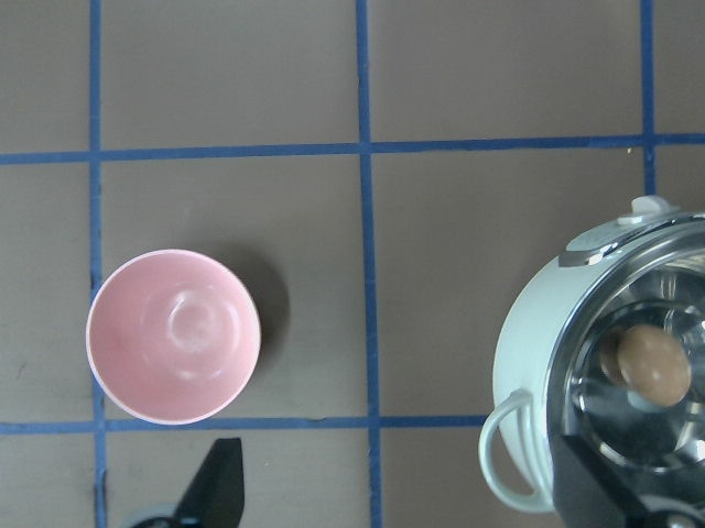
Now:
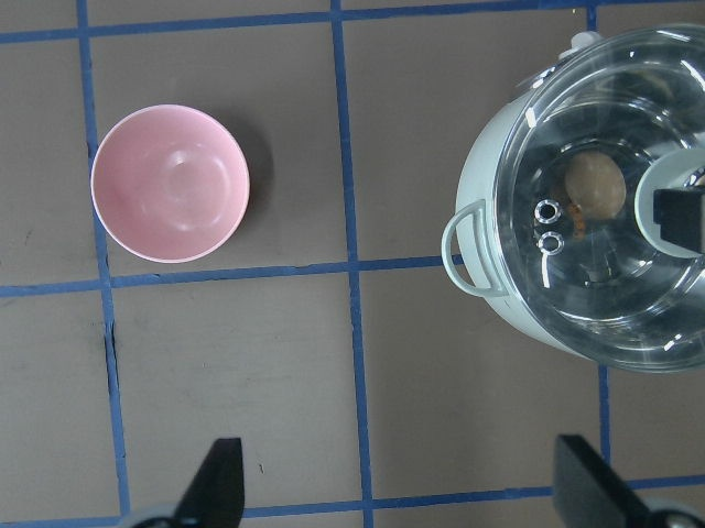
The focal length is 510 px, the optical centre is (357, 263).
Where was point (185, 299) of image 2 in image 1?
[185, 449]
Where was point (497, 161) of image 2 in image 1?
[549, 353]
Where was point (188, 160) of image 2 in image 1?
[196, 302]
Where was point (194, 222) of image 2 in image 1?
[199, 372]
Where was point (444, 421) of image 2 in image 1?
out of view
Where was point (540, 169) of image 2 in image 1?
[591, 339]
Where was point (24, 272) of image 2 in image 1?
[14, 409]
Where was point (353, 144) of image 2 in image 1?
[378, 286]
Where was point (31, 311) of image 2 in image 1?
[18, 453]
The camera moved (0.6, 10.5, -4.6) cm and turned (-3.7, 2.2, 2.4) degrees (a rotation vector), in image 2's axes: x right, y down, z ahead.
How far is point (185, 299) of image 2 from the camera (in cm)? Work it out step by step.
In image 1: (185, 449)
Lens distortion: small
With the camera's turn undone = (185, 449) rotated by (3.7, -2.2, -2.4) degrees = (174, 422)
Parallax in y = 422 − 299 = 123 px
Pixels from centre = 422 − 263 = 159 px
Depth = (focal length × move down − pixels from centre × move ahead) ÷ parallax = (510 × 10.5 − 159 × (-4.6)) ÷ 123 = (5355 − (-731.4)) ÷ 123 = 6086.4 ÷ 123 = 49.5 cm
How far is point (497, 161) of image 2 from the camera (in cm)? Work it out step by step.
In image 1: (549, 353)
Lens distortion: small
With the camera's turn undone = (549, 353) rotated by (3.7, -2.2, -2.4) degrees = (528, 311)
Parallax in y = 311 − 161 = 150 px
Pixels from centre = 311 − 263 = 48 px
Depth = (focal length × move down − pixels from centre × move ahead) ÷ parallax = (510 × 10.5 − 48 × (-4.6)) ÷ 150 = (5355 − (-220.8)) ÷ 150 = 5575.8 ÷ 150 = 37.2 cm
